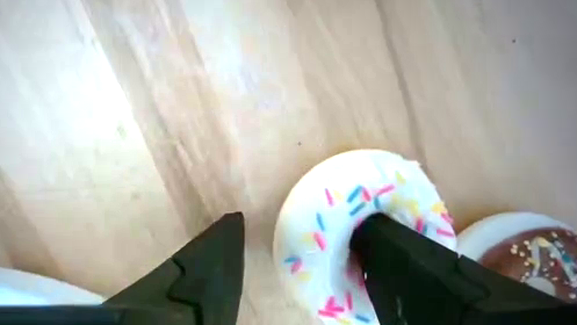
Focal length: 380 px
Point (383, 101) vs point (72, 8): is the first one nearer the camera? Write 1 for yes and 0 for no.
0
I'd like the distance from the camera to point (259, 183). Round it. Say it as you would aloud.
Ten centimetres.
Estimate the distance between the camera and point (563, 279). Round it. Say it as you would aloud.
Eleven centimetres.
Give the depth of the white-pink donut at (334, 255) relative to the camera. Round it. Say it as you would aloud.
Nine centimetres.
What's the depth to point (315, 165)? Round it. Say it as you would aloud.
Ten centimetres.
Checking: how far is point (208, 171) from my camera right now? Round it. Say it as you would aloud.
Ten centimetres.
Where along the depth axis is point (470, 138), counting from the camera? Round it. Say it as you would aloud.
Eleven centimetres.
